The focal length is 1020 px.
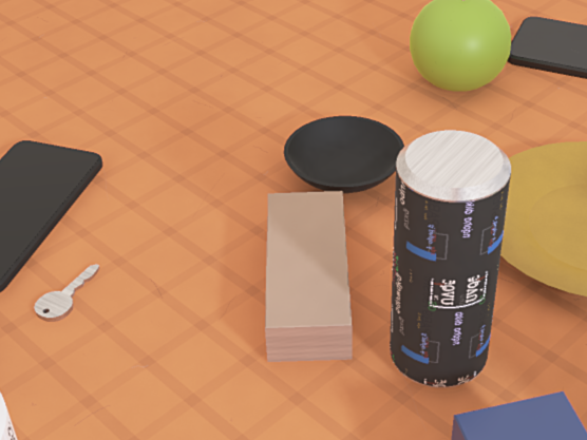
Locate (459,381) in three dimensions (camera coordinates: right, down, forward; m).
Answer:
(0.087, 0.085, 0.530)

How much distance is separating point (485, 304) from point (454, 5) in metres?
0.29

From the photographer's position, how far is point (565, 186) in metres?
0.66

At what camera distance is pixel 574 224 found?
2.064 feet

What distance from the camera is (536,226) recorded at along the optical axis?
629mm

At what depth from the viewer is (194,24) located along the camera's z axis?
0.85m

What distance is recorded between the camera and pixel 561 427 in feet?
1.47

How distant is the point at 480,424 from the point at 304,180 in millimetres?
247

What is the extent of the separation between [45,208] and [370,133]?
221 millimetres

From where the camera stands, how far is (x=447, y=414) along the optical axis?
20.61 inches

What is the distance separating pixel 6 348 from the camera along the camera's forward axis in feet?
1.87

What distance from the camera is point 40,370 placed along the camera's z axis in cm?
55.7

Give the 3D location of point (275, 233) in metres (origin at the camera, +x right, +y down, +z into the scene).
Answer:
(-0.011, 0.008, 0.597)

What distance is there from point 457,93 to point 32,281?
0.34 m
